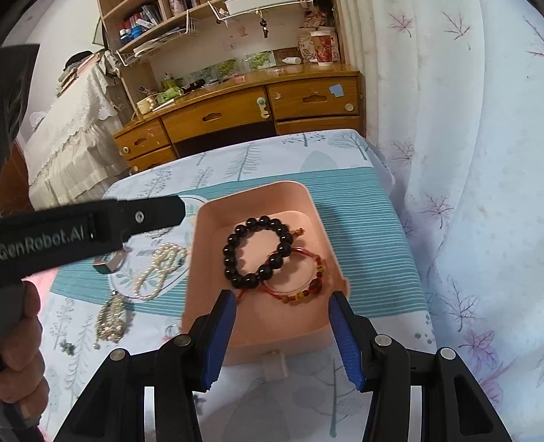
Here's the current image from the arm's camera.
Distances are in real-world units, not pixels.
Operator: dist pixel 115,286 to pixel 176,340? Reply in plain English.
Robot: As the crow flies, pixel 115,286 to pixel 176,340 is 28.1 cm.
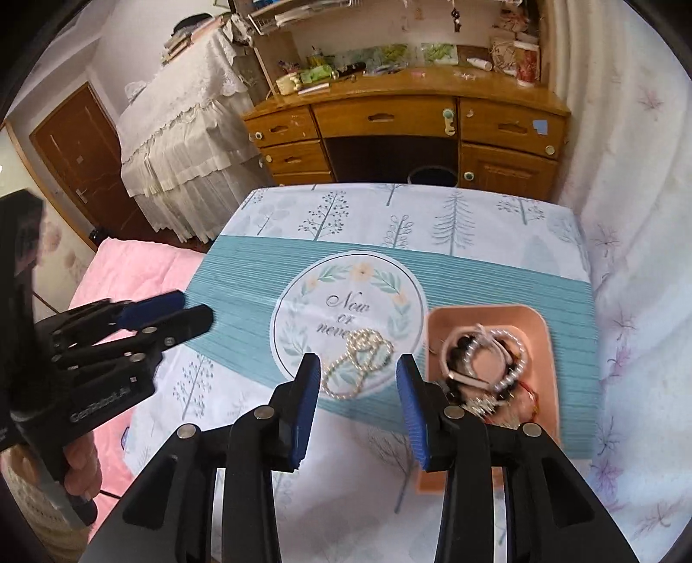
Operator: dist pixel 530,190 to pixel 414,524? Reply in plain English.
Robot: As the crow flies, pixel 530,190 to pixel 414,524 is 94.8 cm.
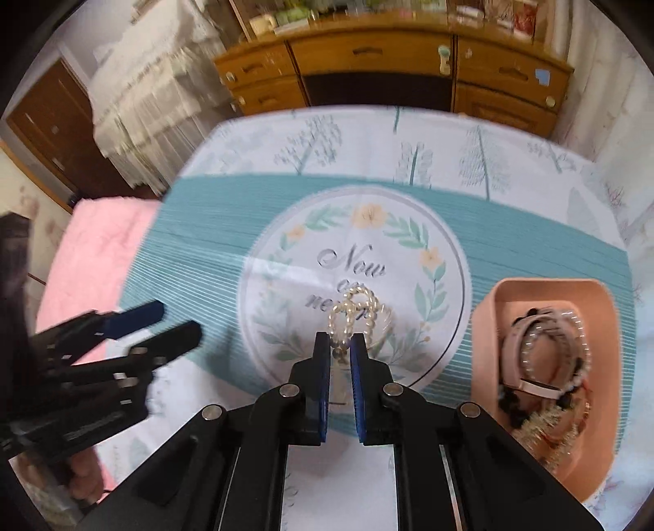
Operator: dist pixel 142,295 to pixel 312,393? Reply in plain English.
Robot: As the crow flies, pixel 142,295 to pixel 312,393 is 32.3 cm.
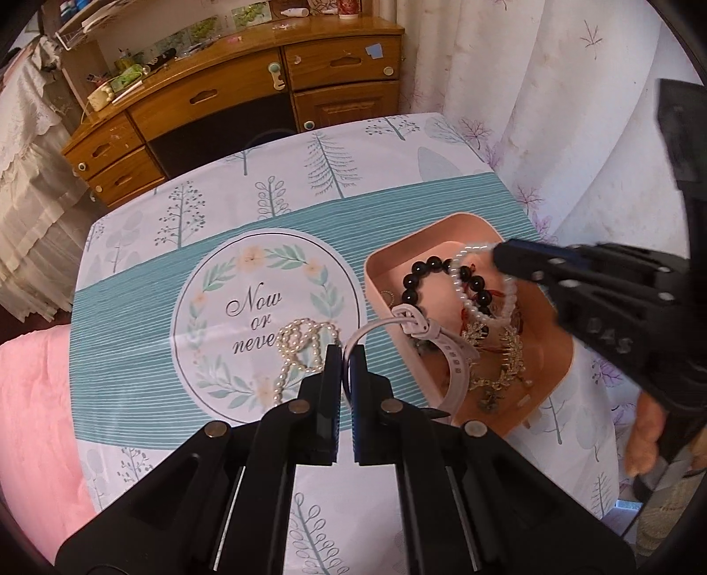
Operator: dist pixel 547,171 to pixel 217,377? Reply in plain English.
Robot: As the crow flies, pixel 547,171 to pixel 217,377 is 57.5 cm.
